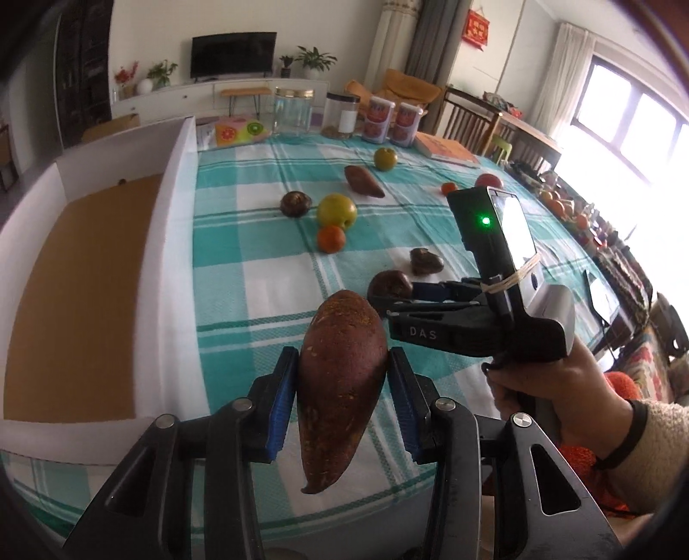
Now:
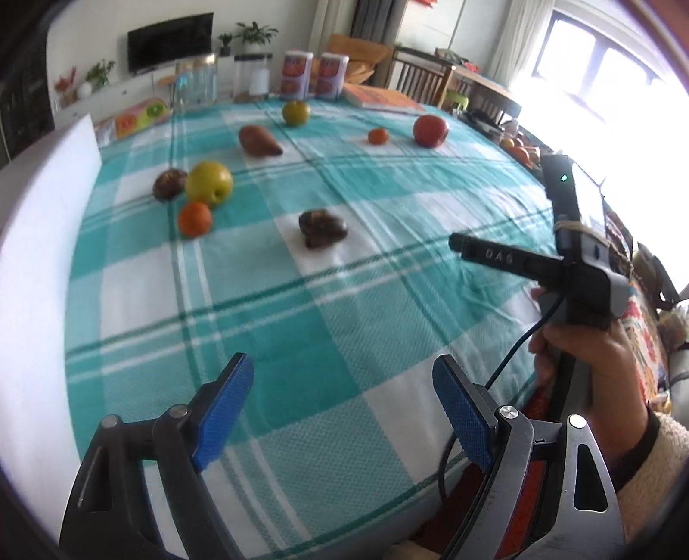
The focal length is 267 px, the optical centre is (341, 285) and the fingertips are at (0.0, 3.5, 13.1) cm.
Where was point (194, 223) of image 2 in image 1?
[335, 243]
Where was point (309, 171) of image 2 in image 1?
[404, 214]
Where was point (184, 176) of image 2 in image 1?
[309, 200]
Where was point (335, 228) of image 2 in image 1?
[438, 263]
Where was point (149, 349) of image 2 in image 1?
[300, 331]
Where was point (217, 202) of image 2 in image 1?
[344, 228]
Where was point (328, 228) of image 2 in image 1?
[433, 262]
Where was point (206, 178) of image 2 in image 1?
[341, 208]
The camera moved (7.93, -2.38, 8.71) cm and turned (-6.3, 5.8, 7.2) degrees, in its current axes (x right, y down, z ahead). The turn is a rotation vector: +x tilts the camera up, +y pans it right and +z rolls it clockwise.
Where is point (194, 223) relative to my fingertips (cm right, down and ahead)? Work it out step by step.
Same point in image 1: (335, 243)
Lens distortion: too large to triangulate
Depth ≈ 19.8 cm
Right of the camera ≈ -12.5 cm
Down from the camera ≈ -5.2 cm
Offset = (right, down, depth) − fingertips = (-12.5, -5.2, 19.8) − (0.0, 3.5, 13.1) = (-12.5, -8.7, 6.7) cm
Between the fingers? no
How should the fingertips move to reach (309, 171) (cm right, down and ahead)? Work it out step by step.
Same point in image 1: (404, 214)
Lens distortion: too large to triangulate
Depth ≈ 30.1 cm
Right of the camera ≈ -3.8 cm
Down from the camera ≈ -13.8 cm
Offset = (right, down, depth) − fingertips = (-3.8, -13.8, 30.1) − (0.0, 3.5, 13.1) = (-3.8, -17.3, 17.0) cm
Between the fingers? no
